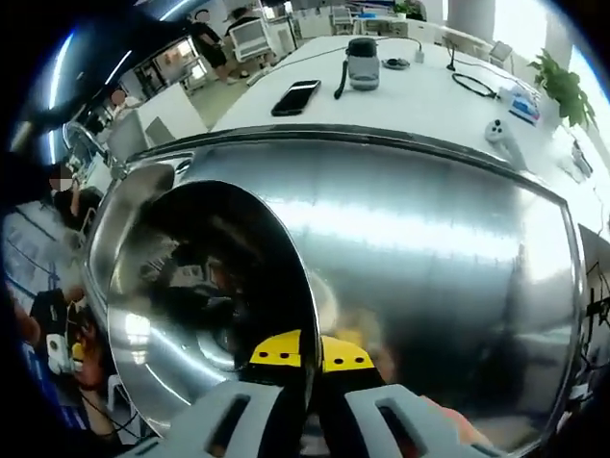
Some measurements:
Pixel <348, 136> is more remote from the camera than pixel <442, 170> by 4.7 cm.
Between pixel <313, 222> and pixel <237, 77>, the greater distance from the camera belongs to pixel <237, 77>.
The estimated depth of pixel <217, 374> from the camera is 13.3 cm.
The image puts pixel <348, 306> at a depth of 15.8 cm.
The segment joining pixel <251, 82> and pixel <217, 374> has a length of 318.9 cm.
The range from the camera to pixel <251, 82> is 229.2 cm.
A straight line from pixel <313, 222> to pixel <237, 77> would be 364.0 cm long.
